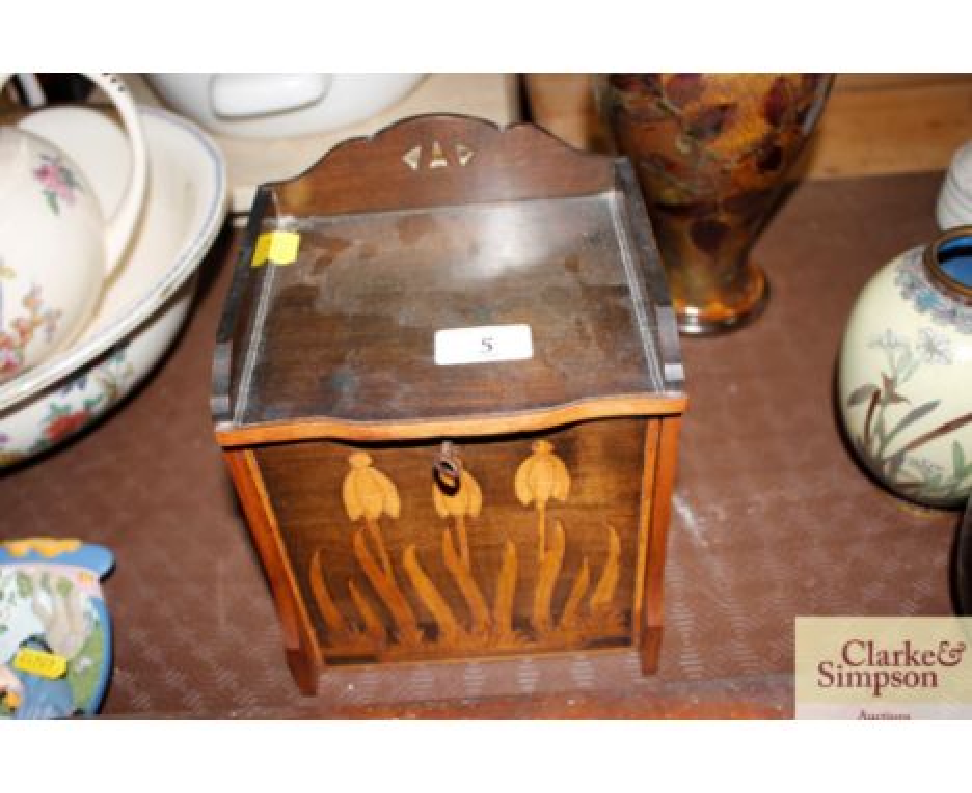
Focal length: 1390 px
Q: The amber glass vase or the chest front panel, farther from camera?
a: the chest front panel
b: the amber glass vase
A: b
Q: The ceramic bowl at [281, 100] or the chest lid, farther from camera?
a: the ceramic bowl
b: the chest lid
A: a
Q: The surface at [179, 596] or the wooden chest at [451, 399], farther from camera?
a: the surface at [179, 596]
b: the wooden chest at [451, 399]
A: a
